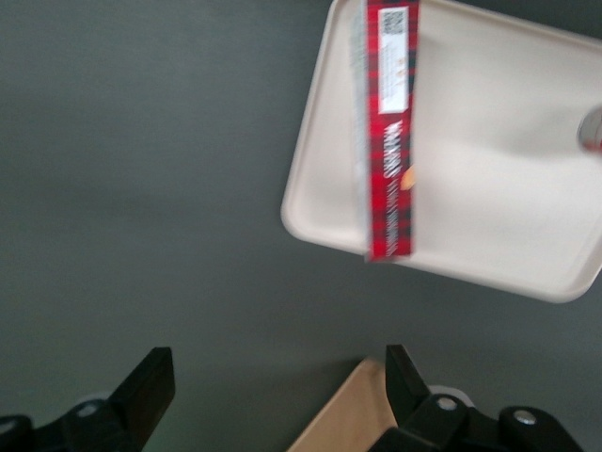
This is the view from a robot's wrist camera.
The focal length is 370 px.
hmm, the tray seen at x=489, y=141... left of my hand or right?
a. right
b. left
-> a.
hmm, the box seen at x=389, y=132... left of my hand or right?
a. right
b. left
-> a.
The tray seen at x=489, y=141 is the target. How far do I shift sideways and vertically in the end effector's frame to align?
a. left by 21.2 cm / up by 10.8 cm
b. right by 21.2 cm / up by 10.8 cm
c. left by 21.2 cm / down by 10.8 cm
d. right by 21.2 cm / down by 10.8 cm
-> b.
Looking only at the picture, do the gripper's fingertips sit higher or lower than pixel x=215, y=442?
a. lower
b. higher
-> b.
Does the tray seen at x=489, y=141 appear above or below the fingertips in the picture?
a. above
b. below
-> a.
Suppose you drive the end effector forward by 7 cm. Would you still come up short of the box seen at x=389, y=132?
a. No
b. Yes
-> b.
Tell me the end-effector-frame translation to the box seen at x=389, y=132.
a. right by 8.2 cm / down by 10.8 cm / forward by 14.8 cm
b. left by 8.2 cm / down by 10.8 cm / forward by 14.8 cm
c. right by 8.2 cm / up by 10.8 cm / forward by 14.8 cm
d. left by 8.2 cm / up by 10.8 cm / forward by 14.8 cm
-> c.
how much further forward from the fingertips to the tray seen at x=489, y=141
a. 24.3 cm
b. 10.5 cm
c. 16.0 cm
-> a.
